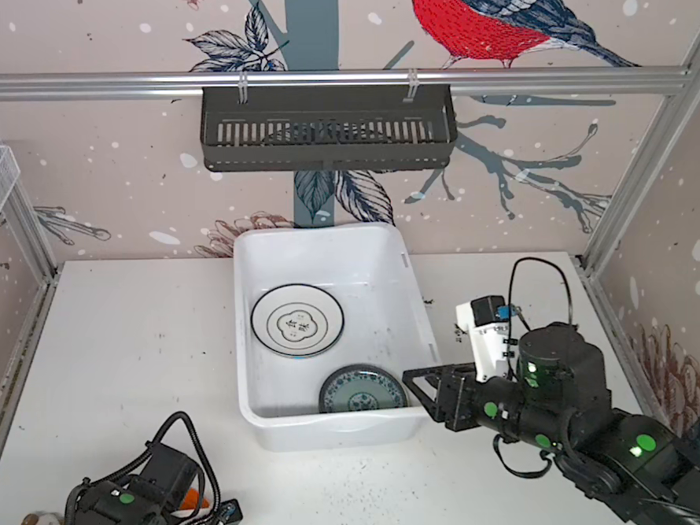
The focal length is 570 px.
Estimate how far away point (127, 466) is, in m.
0.692
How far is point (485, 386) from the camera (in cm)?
61.5
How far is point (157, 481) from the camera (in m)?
0.682
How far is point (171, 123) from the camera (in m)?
1.018
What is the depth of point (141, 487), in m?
0.678
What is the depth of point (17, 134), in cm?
104.2
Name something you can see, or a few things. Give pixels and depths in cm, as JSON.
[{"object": "white plate green rim", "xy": [290, 319], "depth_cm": 111.1}]
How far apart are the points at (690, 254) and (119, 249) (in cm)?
107.7
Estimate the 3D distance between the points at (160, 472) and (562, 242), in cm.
97.7
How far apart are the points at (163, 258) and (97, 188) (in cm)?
21.1
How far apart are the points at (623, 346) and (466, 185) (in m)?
0.453
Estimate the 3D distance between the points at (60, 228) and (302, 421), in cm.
71.1
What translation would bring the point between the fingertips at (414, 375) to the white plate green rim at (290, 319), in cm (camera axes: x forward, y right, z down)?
39.9, -15.4, -6.5
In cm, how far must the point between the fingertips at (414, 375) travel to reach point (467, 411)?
10.3
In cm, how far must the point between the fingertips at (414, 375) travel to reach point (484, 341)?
11.1
